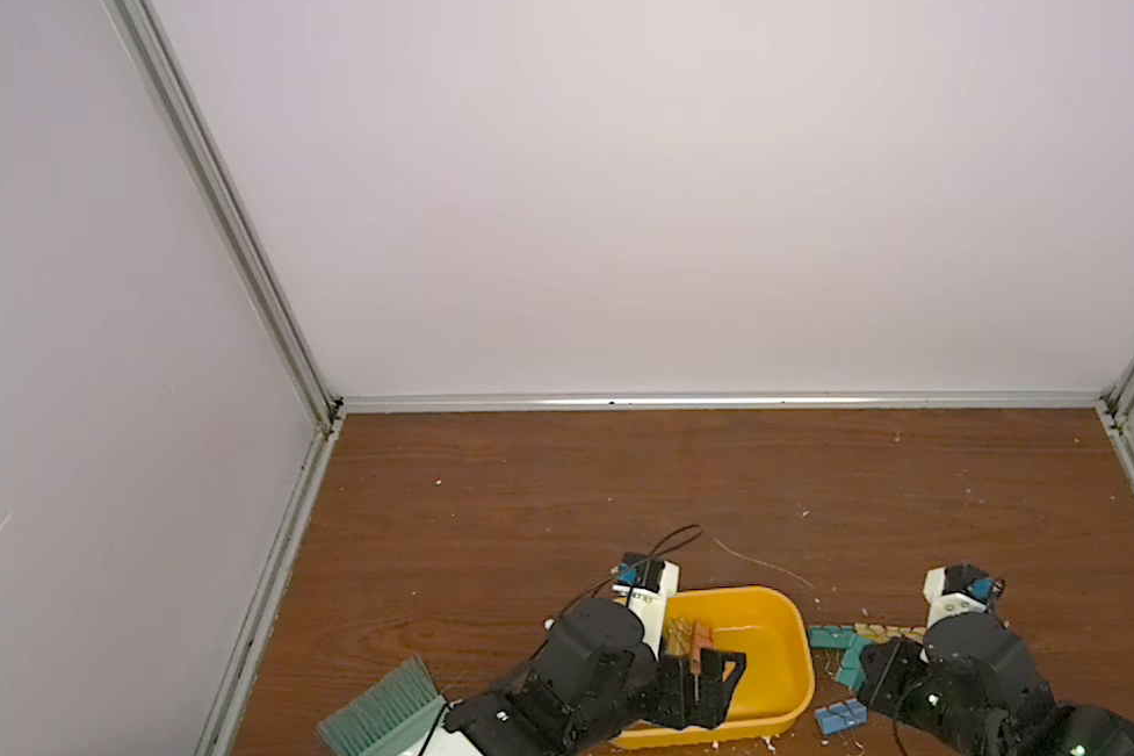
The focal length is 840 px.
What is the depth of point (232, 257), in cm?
104.3
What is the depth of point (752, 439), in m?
1.203
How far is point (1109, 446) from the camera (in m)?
1.195
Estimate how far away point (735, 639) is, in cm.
99.0
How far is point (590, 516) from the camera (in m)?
1.119
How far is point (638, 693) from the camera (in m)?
0.700
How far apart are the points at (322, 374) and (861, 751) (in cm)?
92.0
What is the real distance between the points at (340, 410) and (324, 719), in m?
0.523
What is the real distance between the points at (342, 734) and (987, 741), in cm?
67.0
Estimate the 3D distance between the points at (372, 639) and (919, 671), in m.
0.637
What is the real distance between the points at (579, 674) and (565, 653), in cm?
1.8
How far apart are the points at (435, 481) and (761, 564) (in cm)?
46.1
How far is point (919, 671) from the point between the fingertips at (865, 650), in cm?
10.7
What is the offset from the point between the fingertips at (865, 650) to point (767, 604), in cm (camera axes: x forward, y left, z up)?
12.8, 8.0, 2.6
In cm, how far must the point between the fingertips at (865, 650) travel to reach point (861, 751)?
15.6
